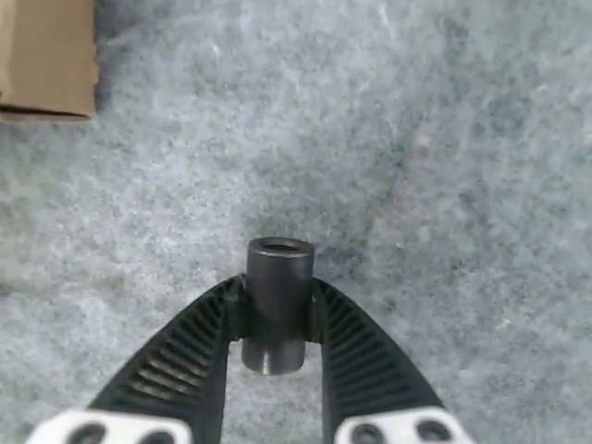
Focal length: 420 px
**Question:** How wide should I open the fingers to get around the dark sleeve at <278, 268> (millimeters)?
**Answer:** Roughly 16 mm.

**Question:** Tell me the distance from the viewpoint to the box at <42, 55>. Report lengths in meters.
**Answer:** Roughly 0.102 m.

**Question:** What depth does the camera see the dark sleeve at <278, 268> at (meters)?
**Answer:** Roughly 0.111 m.

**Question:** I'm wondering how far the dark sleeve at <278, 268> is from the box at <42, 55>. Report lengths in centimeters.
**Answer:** Roughly 7.8 cm.

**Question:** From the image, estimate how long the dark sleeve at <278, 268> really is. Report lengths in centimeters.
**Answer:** Roughly 3.8 cm.

